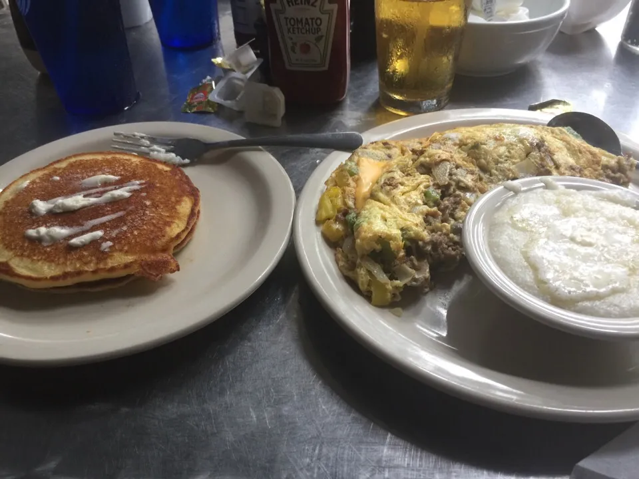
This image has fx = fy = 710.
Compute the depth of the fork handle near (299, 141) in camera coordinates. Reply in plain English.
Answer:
The fork handle near (299, 141) sits 0.577 metres from the camera.
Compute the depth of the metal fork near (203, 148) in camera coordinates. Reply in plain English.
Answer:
The metal fork near (203, 148) sits 0.599 metres from the camera.
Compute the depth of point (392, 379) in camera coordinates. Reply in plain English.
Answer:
Point (392, 379) sits 0.444 metres from the camera.
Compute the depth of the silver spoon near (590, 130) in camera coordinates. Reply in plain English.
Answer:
The silver spoon near (590, 130) sits 0.579 metres from the camera.
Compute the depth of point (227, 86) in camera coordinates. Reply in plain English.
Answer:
Point (227, 86) sits 0.714 metres from the camera.
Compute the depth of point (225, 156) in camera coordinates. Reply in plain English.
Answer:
Point (225, 156) sits 0.596 metres from the camera.
